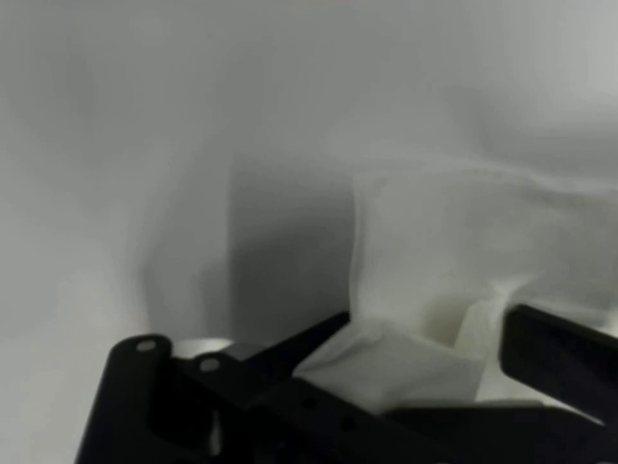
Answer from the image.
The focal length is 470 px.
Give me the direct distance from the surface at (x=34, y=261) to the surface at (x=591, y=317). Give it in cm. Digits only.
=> 15.9
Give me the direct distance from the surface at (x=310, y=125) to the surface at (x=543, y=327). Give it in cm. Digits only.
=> 8.5
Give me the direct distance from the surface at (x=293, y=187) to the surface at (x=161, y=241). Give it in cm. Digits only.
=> 3.9
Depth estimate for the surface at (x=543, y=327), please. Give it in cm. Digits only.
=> 13.0
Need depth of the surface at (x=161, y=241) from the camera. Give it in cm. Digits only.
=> 12.9
